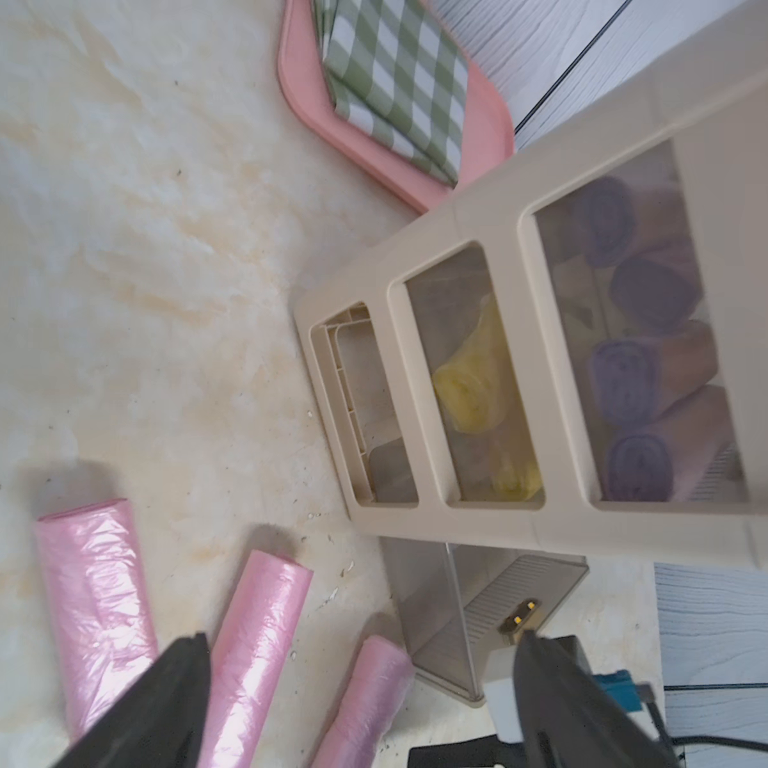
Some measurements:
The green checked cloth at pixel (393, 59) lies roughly 43.8cm from the fingertips.
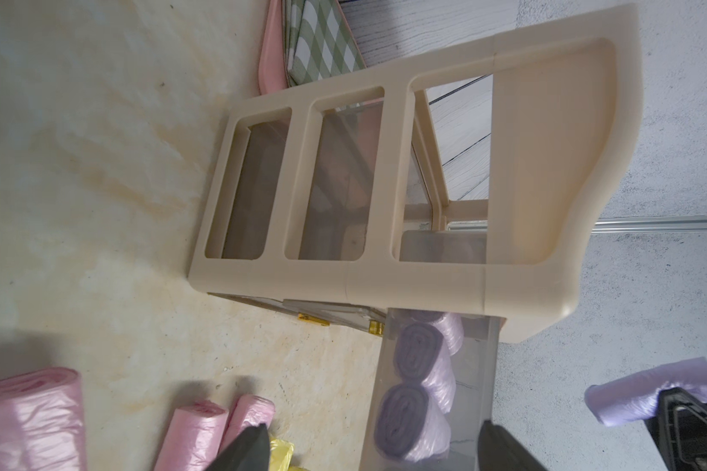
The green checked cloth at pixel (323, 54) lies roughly 41.1cm from the fingertips.
